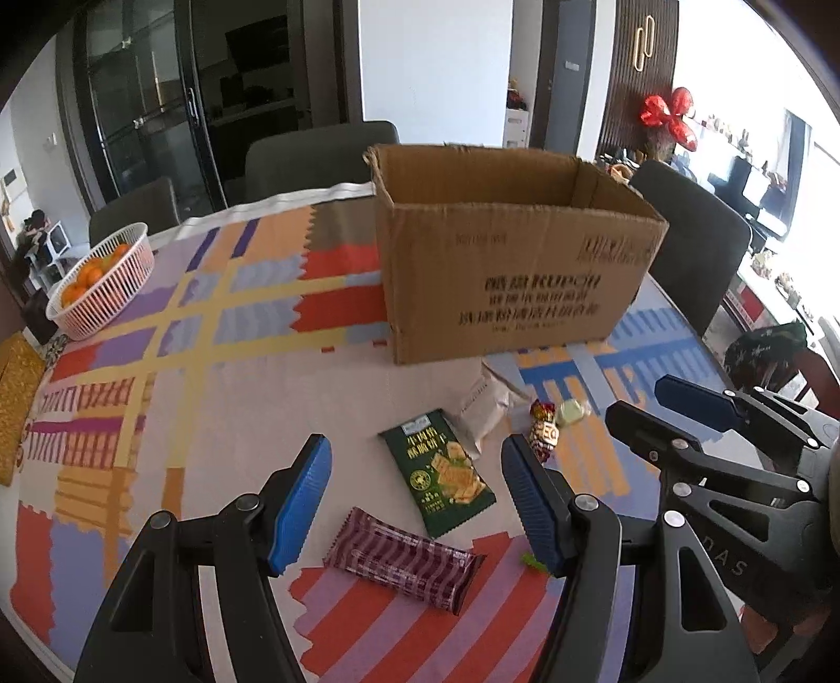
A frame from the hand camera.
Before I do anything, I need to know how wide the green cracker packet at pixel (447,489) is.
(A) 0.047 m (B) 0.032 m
(A) 0.047 m
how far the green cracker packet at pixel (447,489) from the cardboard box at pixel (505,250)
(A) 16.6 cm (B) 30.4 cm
(A) 16.6 cm
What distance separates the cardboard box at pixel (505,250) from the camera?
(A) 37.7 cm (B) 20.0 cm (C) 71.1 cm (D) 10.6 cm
(B) 20.0 cm
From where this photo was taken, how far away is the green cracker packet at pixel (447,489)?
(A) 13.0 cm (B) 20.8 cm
(B) 20.8 cm
